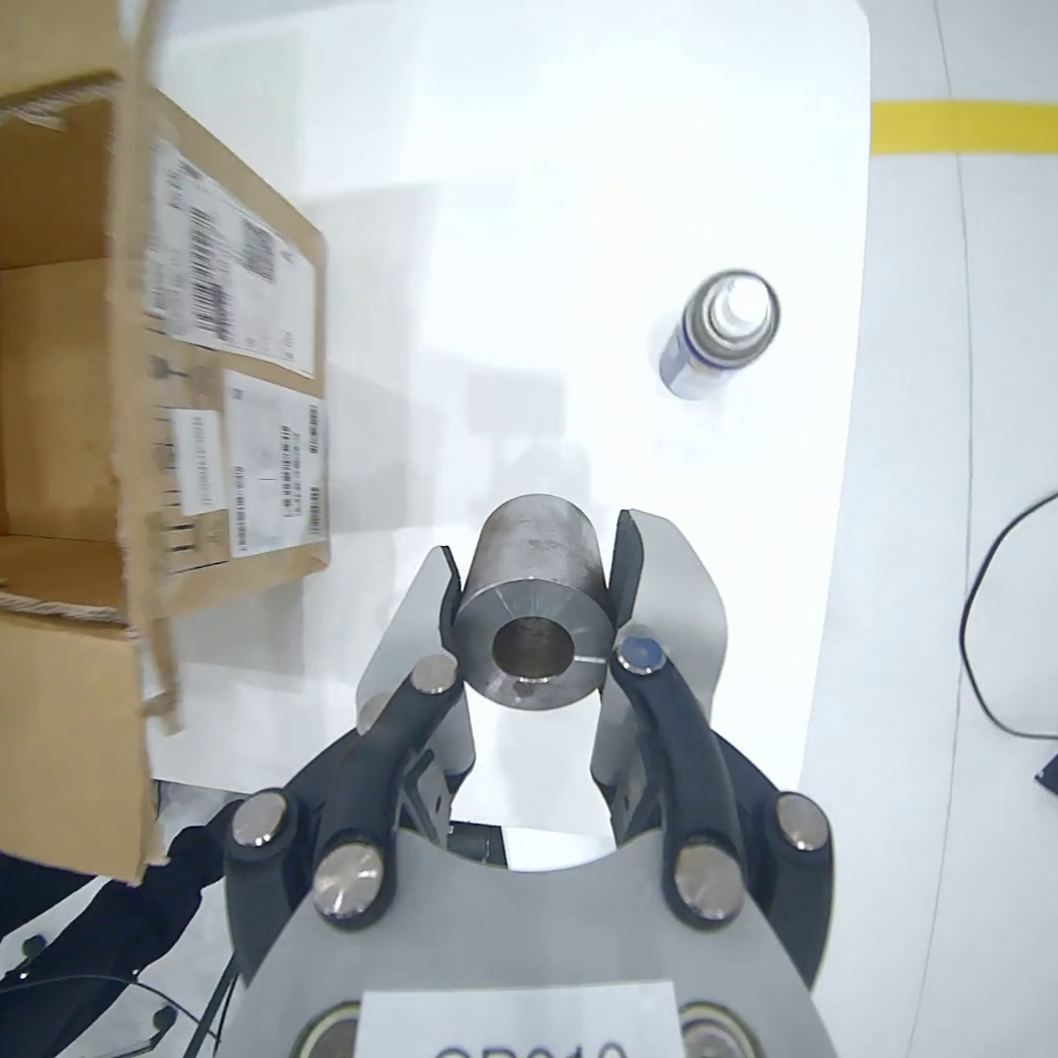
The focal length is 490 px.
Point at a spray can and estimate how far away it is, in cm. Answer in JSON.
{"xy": [728, 325], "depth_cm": 20.8}
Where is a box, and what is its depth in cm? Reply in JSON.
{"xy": [127, 299], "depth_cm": 18.9}
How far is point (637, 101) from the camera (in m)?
0.297
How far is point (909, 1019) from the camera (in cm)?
99.2
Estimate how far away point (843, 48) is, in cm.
28.1
